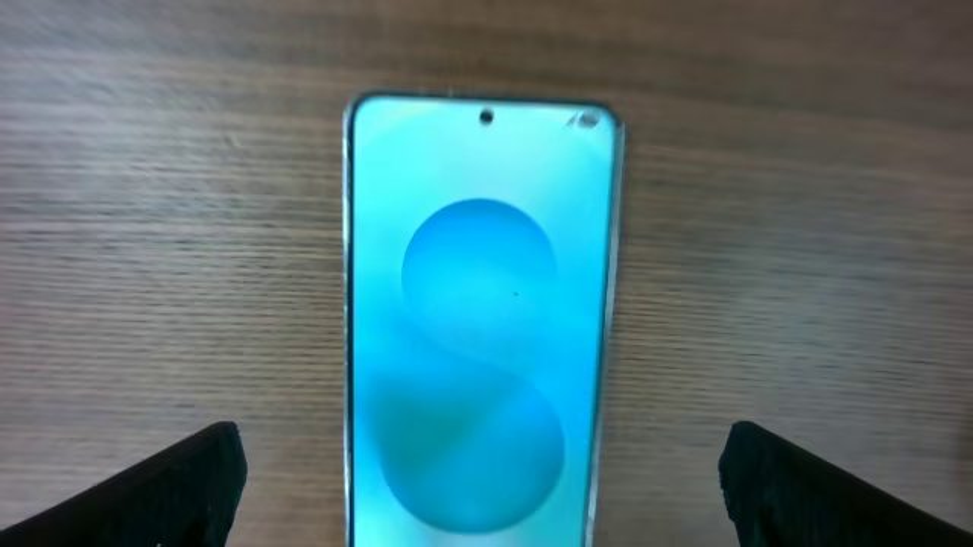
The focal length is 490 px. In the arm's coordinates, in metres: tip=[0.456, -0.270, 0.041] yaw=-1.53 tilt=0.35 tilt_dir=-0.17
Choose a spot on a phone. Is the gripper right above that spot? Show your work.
Phone: pixel (481, 175)
Spot straight below the gripper: (472, 381)
Gap right in the picture: about 0.001 m
Gap up in the picture: about 0.055 m
Picture right, in the arm's axes = (cos(yaw), sin(yaw)) = (cos(-1.53), sin(-1.53)) = (0.041, -0.999)
Picture up, in the arm's axes = (-sin(yaw), cos(yaw)) = (0.999, 0.041)
Move = gap right * picture right + gap up * picture up = 0.001 * (0.041, -0.999) + 0.055 * (0.999, 0.041) = (0.055, 0.001) m
New position = tip + move = (0.456, -0.270) + (0.055, 0.001) = (0.511, -0.269) m
Length of the move = sqrt(0.055^2 + 0.001^2) = 0.055 m
Lined up (within 0.02 m)? 0.055 >= 0.02, so no
